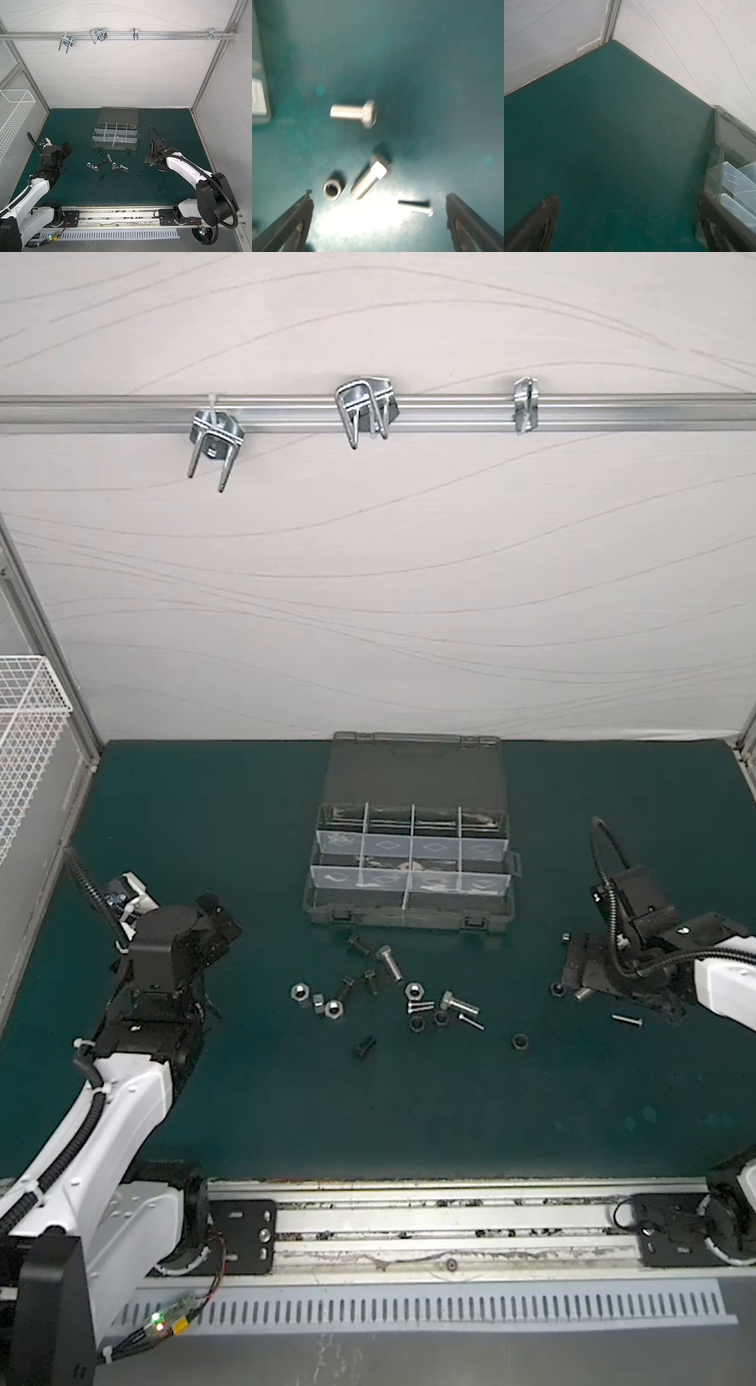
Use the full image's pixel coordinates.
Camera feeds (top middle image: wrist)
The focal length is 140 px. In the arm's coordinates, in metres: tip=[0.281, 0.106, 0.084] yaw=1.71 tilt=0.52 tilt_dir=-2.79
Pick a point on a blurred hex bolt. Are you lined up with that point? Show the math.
Blurred hex bolt: at (370, 176)
Spot straight below the gripper: (383, 174)
Gap right in the picture ~ -0.015 m
Gap up in the picture ~ -0.006 m
Picture right, in the arm's axes = (cos(yaw), sin(yaw)) = (cos(1.71), sin(1.71)) = (-0.139, 0.990)
Picture up, in the arm's axes = (-sin(yaw), cos(yaw)) = (-0.990, -0.139)
Move = gap right * picture right + gap up * picture up = -0.015 * (-0.139, 0.990) + (-0.006) * (-0.990, -0.139) = (0.008, -0.014) m
New position = tip + move = (0.281, 0.106) + (0.008, -0.014) = (0.289, 0.092) m
Length of the move = sqrt(0.008**2 + (-0.014)**2) = 0.016 m
Lined up (within 0.02 m)? 0.016 < 0.02, so yes
